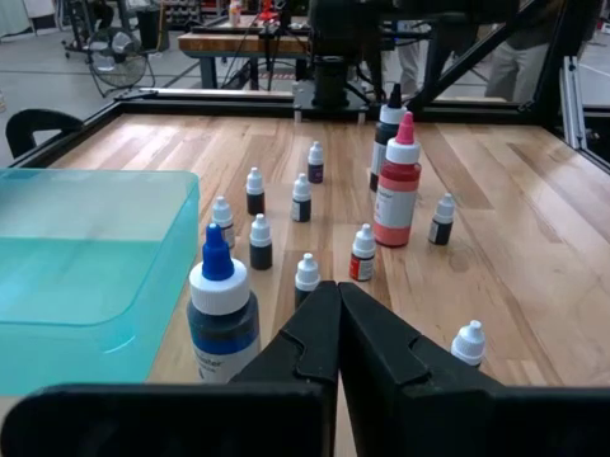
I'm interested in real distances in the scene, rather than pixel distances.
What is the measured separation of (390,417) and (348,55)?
2.229ft

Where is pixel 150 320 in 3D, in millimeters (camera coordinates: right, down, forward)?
(-95, 57, 252)

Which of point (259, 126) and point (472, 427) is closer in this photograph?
point (472, 427)

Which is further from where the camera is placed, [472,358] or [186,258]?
[186,258]

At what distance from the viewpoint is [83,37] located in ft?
13.154

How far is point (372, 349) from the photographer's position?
0.071 m

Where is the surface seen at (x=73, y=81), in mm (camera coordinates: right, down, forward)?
(-1978, -1251, 3497)

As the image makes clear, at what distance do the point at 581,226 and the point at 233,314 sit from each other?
1.301 feet

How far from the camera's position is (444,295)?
12.97 inches

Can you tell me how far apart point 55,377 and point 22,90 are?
3.875 metres

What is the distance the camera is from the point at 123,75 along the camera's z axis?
3.481 meters

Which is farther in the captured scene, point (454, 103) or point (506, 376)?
point (454, 103)

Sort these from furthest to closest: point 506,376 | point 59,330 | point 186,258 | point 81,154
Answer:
point 81,154 → point 186,258 → point 506,376 → point 59,330

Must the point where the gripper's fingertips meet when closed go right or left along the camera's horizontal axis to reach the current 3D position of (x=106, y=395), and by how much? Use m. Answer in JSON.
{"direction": "left", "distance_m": 0.027}

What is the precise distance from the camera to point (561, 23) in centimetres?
63.6

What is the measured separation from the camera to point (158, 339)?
272 mm

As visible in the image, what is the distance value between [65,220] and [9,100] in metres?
3.436

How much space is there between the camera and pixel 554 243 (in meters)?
0.394

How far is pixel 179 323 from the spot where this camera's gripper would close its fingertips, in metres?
0.220

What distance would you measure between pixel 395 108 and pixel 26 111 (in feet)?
1.627

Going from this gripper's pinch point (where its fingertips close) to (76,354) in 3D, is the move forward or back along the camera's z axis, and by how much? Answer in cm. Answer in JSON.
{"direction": "forward", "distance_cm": 10.4}

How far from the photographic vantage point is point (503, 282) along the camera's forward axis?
34.3cm

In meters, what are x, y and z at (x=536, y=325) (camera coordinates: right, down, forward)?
(0.172, 0.072, 0.303)

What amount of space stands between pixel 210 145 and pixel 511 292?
1.467ft

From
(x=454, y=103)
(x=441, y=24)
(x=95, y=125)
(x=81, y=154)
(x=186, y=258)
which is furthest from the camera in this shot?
(x=454, y=103)

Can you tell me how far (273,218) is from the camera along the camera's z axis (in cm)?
42.4

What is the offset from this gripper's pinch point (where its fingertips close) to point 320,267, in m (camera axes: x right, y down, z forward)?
(0.003, 0.013, 0.248)
